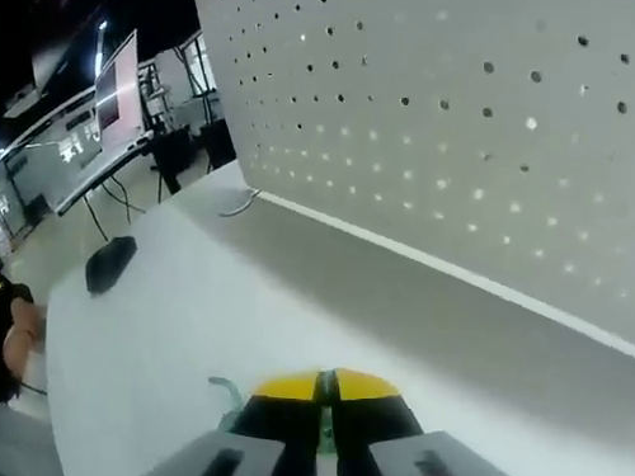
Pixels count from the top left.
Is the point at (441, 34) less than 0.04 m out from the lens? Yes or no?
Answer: no
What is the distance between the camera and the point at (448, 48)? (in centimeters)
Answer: 10.2
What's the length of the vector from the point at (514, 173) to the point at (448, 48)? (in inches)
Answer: 3.0
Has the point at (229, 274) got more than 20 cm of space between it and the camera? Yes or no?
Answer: yes
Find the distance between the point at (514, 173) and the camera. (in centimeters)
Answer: 11.7
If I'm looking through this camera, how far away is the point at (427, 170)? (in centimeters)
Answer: 16.1
